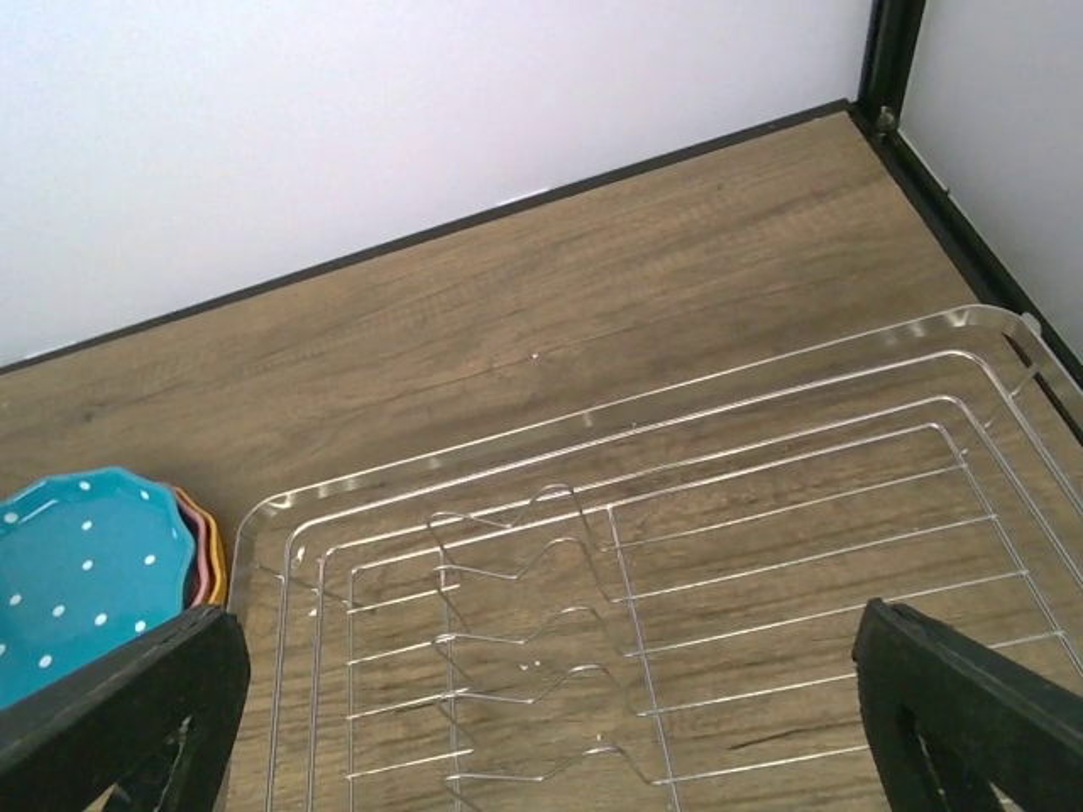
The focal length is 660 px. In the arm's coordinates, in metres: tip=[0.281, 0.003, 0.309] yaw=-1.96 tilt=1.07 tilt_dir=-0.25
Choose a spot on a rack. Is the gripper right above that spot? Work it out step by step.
Rack: at (562, 613)
Where the gripper would land: (692, 801)
Error right in the picture ~ -0.064 m
Error up in the picture ~ 0.099 m
Picture right, in the arm's axes = (cos(yaw), sin(yaw)) = (cos(-1.96), sin(-1.96)) = (-0.379, -0.925)
Picture up, in the arm's axes = (-sin(yaw), cos(yaw)) = (0.925, -0.379)
Move = error right * picture right + error up * picture up = -0.064 * (-0.379, -0.925) + 0.099 * (0.925, -0.379) = (0.116, 0.022) m
New position = tip + move = (0.281, 0.003) + (0.116, 0.022) = (0.397, 0.025) m
Distance to move = sqrt(0.116**2 + 0.022**2) = 0.118 m
Lined up (within 0.02 m)? 0.118 >= 0.02, so no
